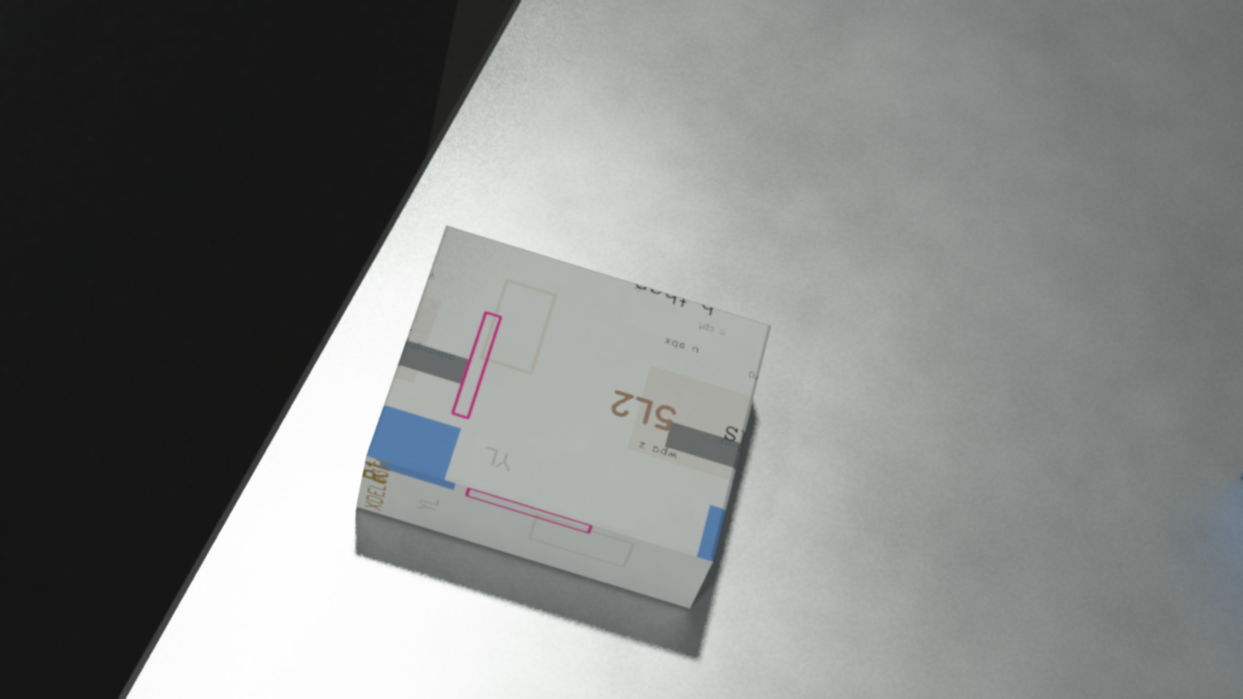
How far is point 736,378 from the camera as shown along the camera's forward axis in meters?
0.58

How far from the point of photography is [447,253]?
1.903 feet

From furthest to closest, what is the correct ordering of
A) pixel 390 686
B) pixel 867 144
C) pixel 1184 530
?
pixel 867 144, pixel 1184 530, pixel 390 686

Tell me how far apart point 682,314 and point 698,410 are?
2.7cm

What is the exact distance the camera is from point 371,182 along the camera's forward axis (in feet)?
3.93

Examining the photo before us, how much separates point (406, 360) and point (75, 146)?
0.19 meters

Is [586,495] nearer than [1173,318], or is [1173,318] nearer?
[586,495]

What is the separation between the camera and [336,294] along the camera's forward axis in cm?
123.9

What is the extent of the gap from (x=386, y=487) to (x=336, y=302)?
700mm

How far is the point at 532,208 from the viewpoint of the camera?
24.57 inches

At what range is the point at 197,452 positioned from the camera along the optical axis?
106.8 cm

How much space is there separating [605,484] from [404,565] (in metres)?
0.05

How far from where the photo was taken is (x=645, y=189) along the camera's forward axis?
634 mm

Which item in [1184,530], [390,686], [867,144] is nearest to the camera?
[390,686]

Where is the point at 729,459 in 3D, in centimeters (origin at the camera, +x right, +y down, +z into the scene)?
(2.5, 2.6, 56.5)

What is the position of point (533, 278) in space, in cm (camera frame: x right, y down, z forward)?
(-2.1, -1.7, 58.1)

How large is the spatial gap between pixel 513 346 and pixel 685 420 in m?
0.04

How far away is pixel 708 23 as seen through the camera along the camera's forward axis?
26.27 inches

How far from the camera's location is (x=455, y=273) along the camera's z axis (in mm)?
577

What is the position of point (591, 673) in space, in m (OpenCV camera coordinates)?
(-0.007, 0.075, 0.560)

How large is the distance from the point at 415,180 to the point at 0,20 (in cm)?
11.1
